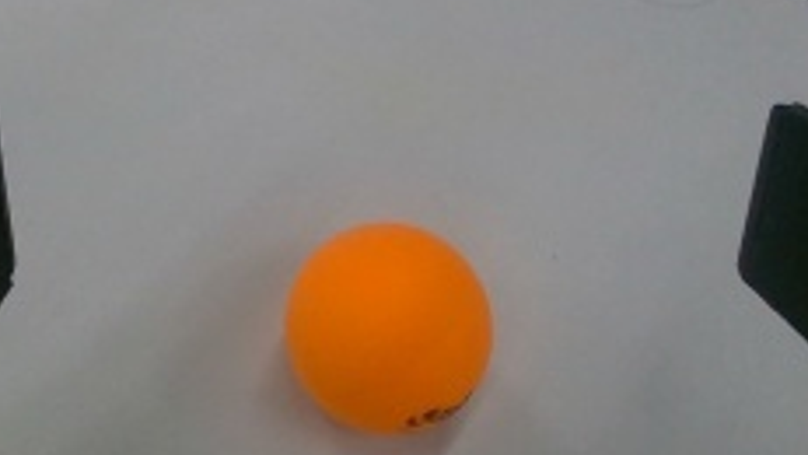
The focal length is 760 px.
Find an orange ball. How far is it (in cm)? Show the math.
Location: (390, 302)
Opposite edges: (390, 225), (390, 432)
Size in the image = 432 − 225 = 207 px
Actual size ≈ 3.7 cm
Depth = focal length × actual size ÷ size in the image = 760 × 3.7 ÷ 207 = 13.6 cm
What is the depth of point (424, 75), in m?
0.22
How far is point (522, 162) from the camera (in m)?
0.20
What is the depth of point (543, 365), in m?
0.17
